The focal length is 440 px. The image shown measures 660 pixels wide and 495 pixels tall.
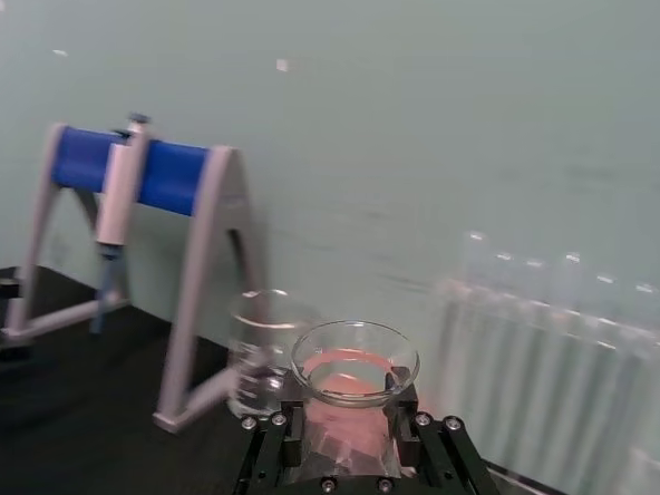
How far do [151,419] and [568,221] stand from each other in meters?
0.427

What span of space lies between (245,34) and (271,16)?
0.127 ft

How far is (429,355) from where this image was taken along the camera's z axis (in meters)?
0.438

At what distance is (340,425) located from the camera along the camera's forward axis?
0.141m

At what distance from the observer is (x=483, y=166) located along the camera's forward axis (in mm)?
380

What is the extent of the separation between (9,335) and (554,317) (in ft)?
2.027

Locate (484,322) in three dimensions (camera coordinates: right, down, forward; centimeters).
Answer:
(14.0, 6.8, 39.9)

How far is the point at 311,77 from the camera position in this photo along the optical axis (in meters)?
0.450

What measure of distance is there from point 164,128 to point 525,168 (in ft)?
1.465

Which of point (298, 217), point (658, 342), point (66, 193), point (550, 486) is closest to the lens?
point (658, 342)

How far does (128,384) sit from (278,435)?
0.422 meters

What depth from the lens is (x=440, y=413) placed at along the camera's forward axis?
1.440ft

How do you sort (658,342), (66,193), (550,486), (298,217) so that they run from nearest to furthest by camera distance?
(658,342) < (550,486) < (298,217) < (66,193)

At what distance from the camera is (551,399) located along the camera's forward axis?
382 millimetres

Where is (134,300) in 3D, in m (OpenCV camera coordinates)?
(-0.305, 0.083, 0.680)

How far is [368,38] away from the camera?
0.410 m

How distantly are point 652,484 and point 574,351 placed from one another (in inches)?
4.44

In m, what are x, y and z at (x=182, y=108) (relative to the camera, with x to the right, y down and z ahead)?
(-0.187, -0.176, 0.553)

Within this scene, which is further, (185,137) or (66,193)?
(66,193)

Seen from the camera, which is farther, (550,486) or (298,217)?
(298,217)

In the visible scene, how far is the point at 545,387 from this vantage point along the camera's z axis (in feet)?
1.252

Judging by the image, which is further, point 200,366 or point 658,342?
point 200,366

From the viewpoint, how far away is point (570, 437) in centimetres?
38.0
